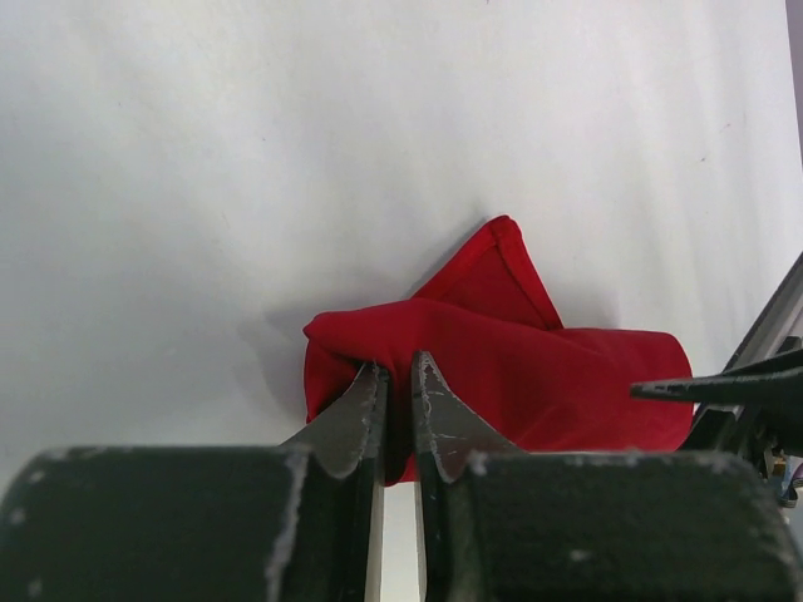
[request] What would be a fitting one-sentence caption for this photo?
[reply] A dark robotic gripper pinches a red cloth on a white surface.
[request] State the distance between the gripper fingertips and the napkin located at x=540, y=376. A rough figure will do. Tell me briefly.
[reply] It's 67 millimetres.
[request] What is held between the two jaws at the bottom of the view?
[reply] A fold of red cloth
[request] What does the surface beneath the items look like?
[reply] Plain, whitish and smooth
